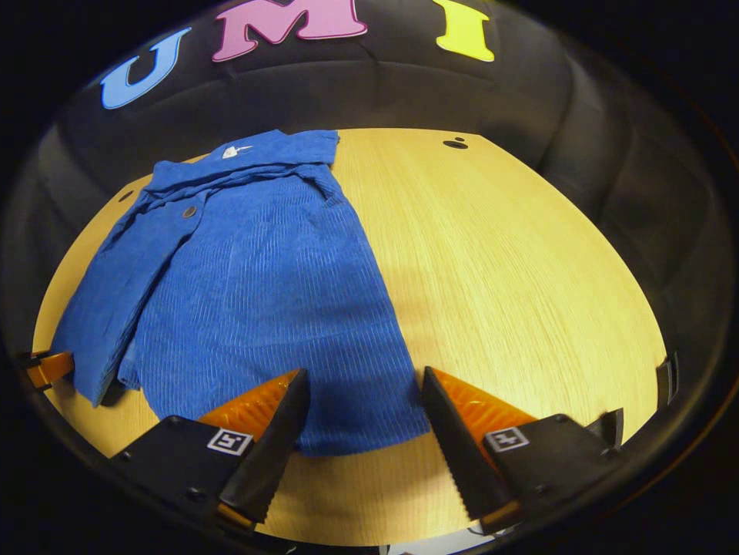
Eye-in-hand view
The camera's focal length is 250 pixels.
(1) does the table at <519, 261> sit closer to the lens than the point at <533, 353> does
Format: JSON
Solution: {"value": false}
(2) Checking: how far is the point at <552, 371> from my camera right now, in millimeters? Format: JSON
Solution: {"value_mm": 142}
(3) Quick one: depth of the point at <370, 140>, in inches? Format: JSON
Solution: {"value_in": 17.5}
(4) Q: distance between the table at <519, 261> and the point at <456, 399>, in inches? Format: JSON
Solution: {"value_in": 7.1}
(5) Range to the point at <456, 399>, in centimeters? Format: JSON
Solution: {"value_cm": 10.2}
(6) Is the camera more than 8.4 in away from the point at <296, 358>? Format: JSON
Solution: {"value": false}
